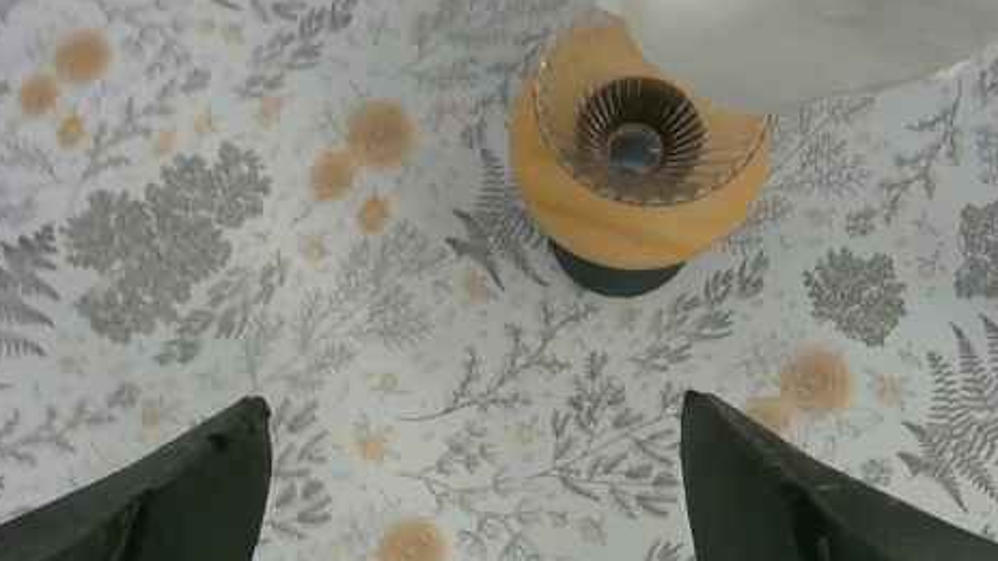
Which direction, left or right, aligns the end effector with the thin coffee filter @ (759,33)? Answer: right
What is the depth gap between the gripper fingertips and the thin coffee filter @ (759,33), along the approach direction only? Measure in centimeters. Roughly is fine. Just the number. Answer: 14
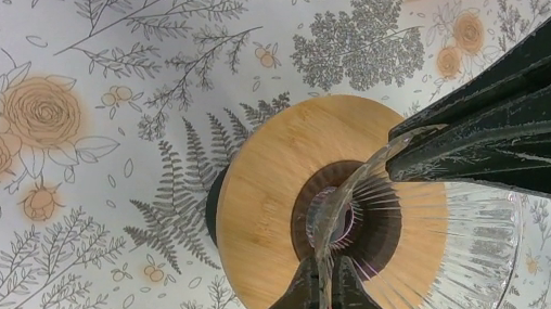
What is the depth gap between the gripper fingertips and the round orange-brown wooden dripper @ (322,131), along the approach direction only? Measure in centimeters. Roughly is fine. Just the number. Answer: 7
